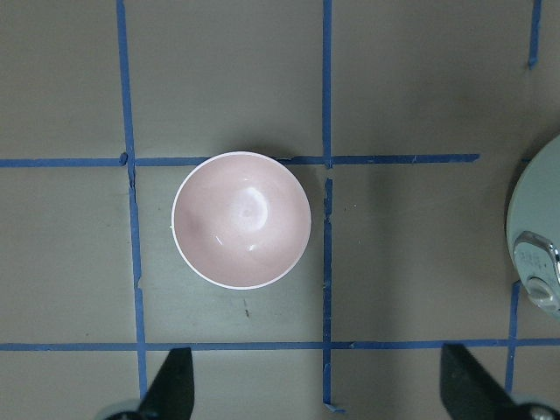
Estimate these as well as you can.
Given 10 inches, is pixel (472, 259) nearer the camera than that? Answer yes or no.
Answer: no
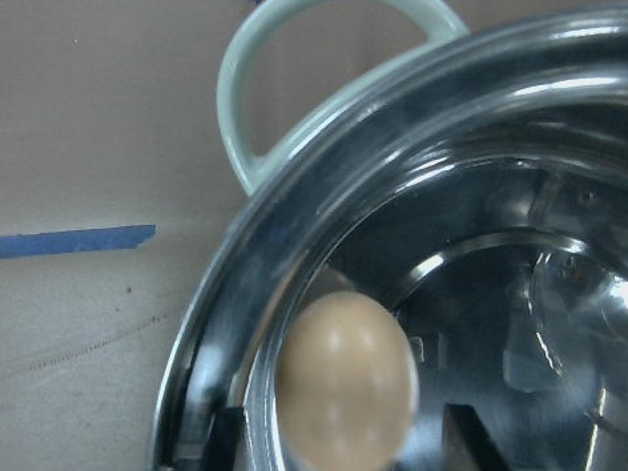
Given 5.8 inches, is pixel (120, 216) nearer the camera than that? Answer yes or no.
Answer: no
